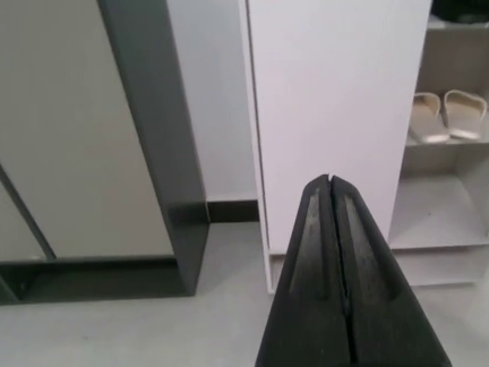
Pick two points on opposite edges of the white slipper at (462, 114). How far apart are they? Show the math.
Actual size ≈ 7.5 cm
Opposite edges: (443, 111), (482, 118)
Apparent size = √((482 - 443)² + (118 - 111)²) = 40 px
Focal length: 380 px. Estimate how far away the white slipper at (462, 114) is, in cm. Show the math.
Depth = focal length × actual size / apparent size = 380 × 7.5 / 40 = 71.2 cm
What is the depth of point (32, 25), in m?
0.496
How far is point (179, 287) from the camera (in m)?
0.857
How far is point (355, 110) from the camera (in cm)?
59.3
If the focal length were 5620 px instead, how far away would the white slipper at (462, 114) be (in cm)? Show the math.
Depth = focal length × actual size / apparent size = 5620 × 7.5 / 40 = 1053.8 cm
